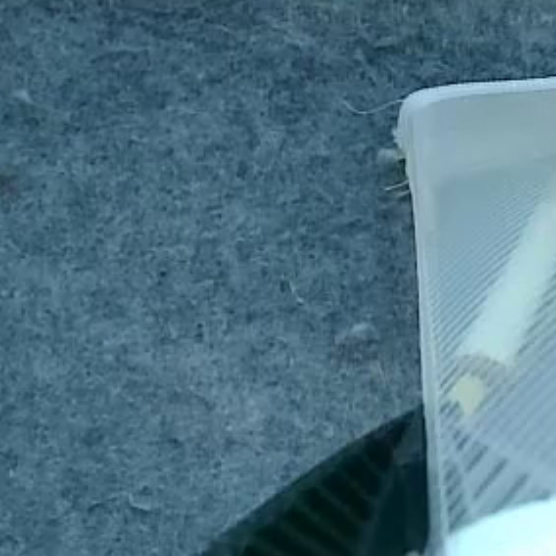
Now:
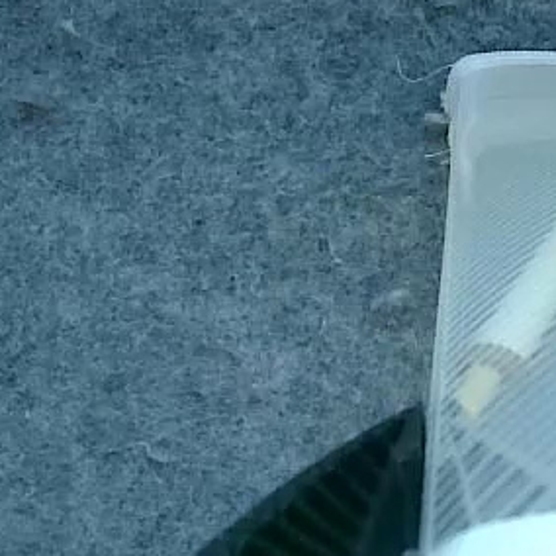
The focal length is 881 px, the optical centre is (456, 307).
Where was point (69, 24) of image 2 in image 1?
[24, 93]
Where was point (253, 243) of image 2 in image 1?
[217, 290]
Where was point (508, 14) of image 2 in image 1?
[444, 49]
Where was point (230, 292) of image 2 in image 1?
[198, 339]
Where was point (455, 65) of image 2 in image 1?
[404, 102]
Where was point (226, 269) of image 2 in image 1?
[192, 317]
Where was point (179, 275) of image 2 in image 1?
[147, 326]
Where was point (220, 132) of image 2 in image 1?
[177, 184]
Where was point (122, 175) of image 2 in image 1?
[86, 234]
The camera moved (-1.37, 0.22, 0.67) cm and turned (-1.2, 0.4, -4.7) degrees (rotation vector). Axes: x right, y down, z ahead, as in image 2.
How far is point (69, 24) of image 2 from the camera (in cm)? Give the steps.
Match in image 1: (24, 93)
Lens distortion: small
With the camera's turn undone = (24, 93) rotated by (1.2, -0.4, 4.7) degrees = (34, 37)
Shift in x = 34 − 69 = -35 px
Pixels from centre = 34 − 456 = -422 px
Depth = (focal length × move right − pixels from centre × move ahead) / shift = (881 × (-1.37) − (-422) × 0.67) / (-35) = (-1206.97 − (-282.74)) / (-35) = -924.23 / (-35) = 26.4 cm
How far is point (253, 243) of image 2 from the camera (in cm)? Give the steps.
Match in image 1: (217, 290)
Lens distortion: small
With the camera's turn undone = (217, 290) rotated by (1.2, -0.4, 4.7) degrees = (213, 252)
Shift in x = 213 − 253 = -40 px
Pixels from centre = 213 − 456 = -243 px
Depth = (focal length × move right − pixels from centre × move ahead) / shift = (881 × (-1.37) − (-243) × 0.67) / (-40) = (-1206.97 − (-162.81)) / (-40) = -1044.16 / (-40) = 26.1 cm
